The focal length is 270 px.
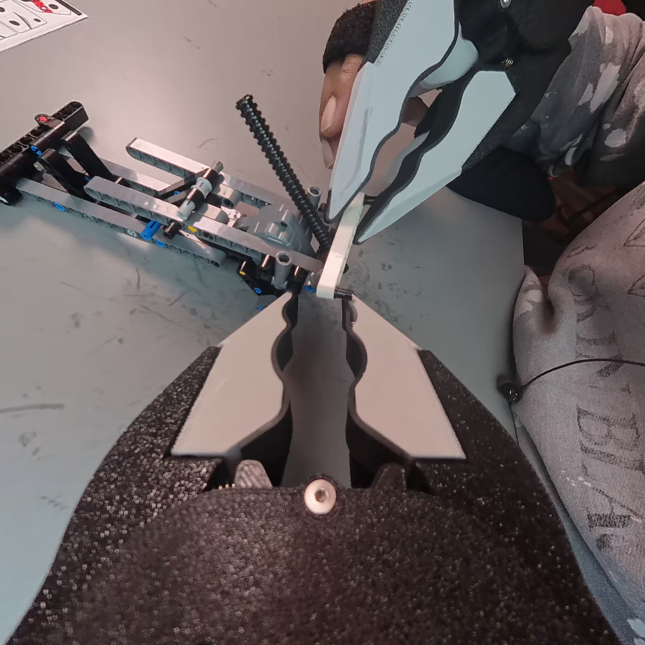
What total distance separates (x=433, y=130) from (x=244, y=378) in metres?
0.15

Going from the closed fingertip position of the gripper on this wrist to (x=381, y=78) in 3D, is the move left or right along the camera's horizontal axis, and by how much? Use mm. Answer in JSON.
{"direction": "right", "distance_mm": 26}

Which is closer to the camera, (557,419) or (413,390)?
(413,390)

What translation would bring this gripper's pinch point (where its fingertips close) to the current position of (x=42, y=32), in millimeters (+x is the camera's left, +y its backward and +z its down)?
(200, -40, -192)

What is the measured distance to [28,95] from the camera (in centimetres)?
17.3

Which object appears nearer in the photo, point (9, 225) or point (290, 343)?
point (290, 343)

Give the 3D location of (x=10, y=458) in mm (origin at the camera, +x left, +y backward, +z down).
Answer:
(132, -115, 58)

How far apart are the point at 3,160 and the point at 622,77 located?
0.45m

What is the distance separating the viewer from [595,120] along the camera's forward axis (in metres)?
0.25

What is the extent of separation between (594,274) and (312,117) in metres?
0.27

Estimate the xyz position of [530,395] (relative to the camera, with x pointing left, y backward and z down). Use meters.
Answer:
(-0.149, -0.194, 0.052)

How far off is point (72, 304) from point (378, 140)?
0.17 m

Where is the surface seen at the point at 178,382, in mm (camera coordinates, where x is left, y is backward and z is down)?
(43, -81, 18)

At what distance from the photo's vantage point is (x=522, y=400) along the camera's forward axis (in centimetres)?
19.9

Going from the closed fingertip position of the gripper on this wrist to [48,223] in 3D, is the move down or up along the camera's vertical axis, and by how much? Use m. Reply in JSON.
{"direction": "up", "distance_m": 0.041}

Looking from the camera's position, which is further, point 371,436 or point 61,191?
point 61,191

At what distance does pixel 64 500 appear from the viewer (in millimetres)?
115

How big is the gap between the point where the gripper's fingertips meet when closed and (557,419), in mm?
177

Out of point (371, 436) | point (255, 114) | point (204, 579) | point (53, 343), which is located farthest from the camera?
point (53, 343)

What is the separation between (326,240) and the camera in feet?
0.46

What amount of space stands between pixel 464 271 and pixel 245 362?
23.9 centimetres

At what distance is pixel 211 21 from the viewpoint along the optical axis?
0.26 meters

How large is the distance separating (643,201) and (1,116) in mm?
431

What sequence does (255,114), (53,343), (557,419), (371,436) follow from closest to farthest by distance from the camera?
(371,436)
(255,114)
(53,343)
(557,419)

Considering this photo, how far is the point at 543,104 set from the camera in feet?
0.78

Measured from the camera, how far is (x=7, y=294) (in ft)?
0.44

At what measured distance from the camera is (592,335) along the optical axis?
0.623 feet
